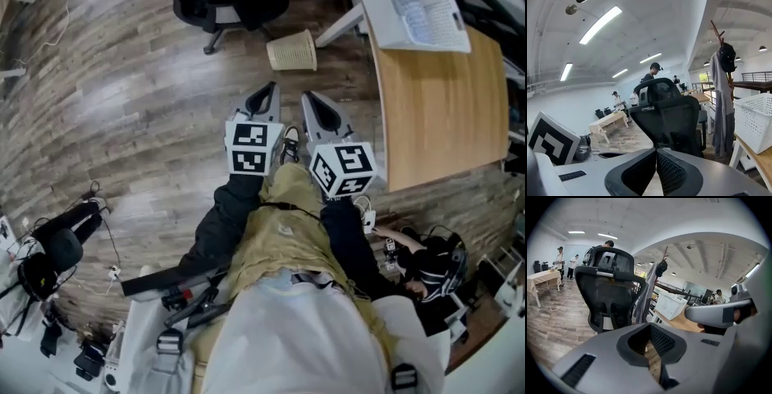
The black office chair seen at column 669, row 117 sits 45 centimeters from the camera.
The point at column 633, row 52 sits 436 centimeters from the camera.
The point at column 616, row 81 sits 575 centimeters from the camera.
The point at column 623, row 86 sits 569 centimeters from the camera.
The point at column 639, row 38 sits 333 centimeters from the camera.
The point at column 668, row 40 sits 388 centimeters from the camera.
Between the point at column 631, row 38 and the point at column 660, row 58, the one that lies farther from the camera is the point at column 660, row 58.
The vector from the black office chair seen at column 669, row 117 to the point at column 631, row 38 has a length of 396 centimeters.
